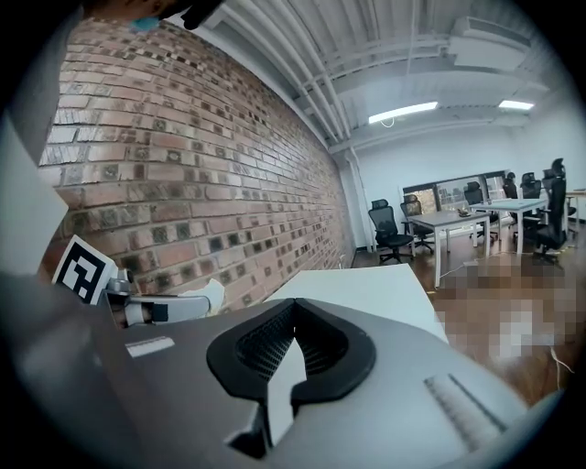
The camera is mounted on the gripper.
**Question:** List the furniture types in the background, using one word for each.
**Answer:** Chairs, tables

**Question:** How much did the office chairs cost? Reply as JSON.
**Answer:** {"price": null, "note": "can't tell from the photo"}

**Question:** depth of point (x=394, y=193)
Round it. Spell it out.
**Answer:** Two hundred eighty-three centimetres

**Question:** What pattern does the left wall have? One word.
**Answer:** Brick

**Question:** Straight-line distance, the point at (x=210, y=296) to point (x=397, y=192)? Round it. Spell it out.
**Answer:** Three hundred seventy-six centimetres

